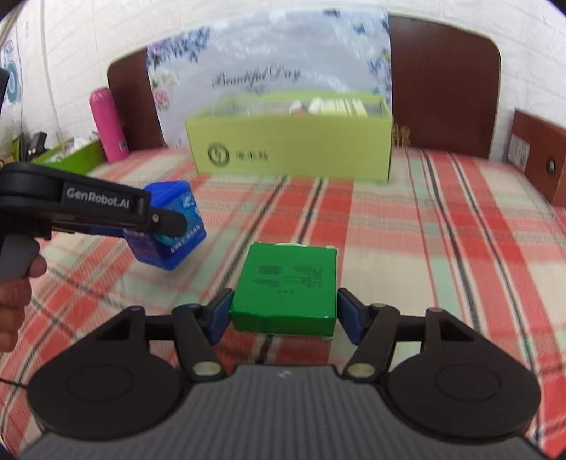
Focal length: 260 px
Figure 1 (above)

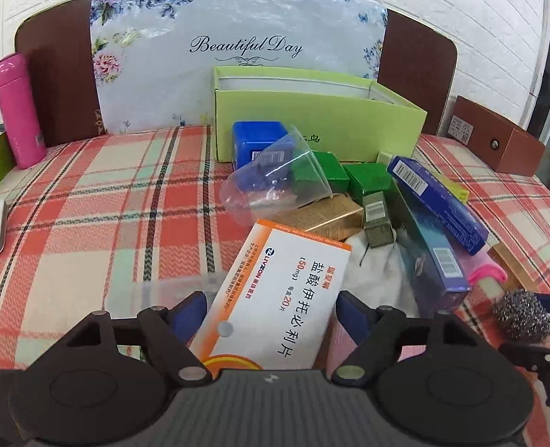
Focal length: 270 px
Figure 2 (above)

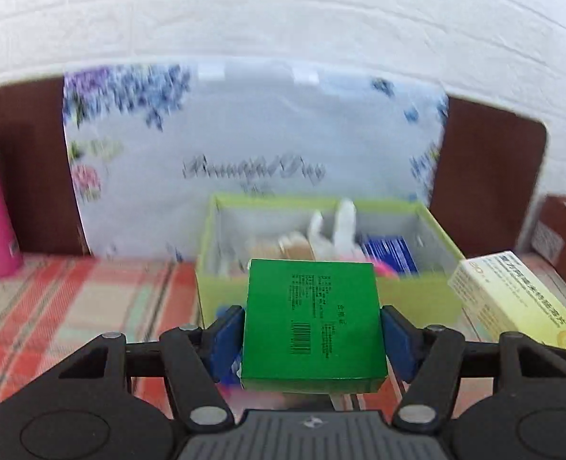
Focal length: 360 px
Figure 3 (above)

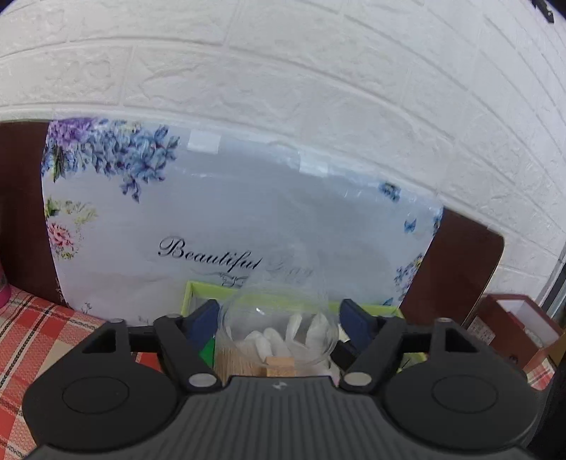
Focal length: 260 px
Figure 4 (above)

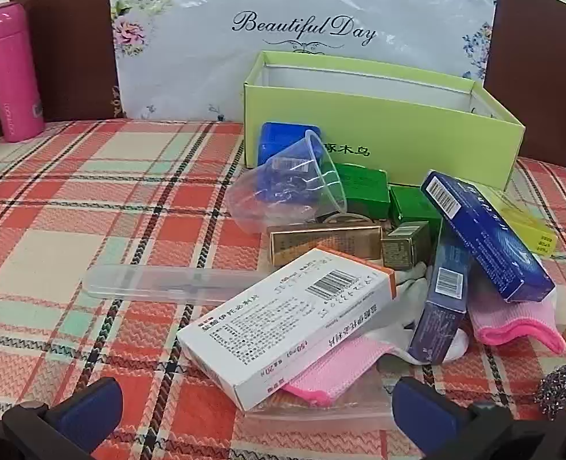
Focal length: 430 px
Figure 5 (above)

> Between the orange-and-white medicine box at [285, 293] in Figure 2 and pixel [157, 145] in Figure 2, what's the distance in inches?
As the crow flies, the orange-and-white medicine box at [285, 293] in Figure 2 to pixel [157, 145] in Figure 2 is 11.7in.
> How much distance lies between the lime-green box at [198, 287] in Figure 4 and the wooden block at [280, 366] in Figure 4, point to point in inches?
Measured point to point, the lime-green box at [198, 287] in Figure 4 and the wooden block at [280, 366] in Figure 4 are 5.0in apart.
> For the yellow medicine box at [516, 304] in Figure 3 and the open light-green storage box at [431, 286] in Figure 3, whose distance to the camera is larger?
When the yellow medicine box at [516, 304] in Figure 3 and the open light-green storage box at [431, 286] in Figure 3 are compared by camera distance, the farther is the open light-green storage box.
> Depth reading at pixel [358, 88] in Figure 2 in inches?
Measured from the camera, pixel [358, 88] in Figure 2 is 16.5in away.
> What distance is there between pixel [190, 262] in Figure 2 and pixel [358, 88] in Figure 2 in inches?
Pixel [190, 262] in Figure 2 and pixel [358, 88] in Figure 2 sit about 16.2in from each other.
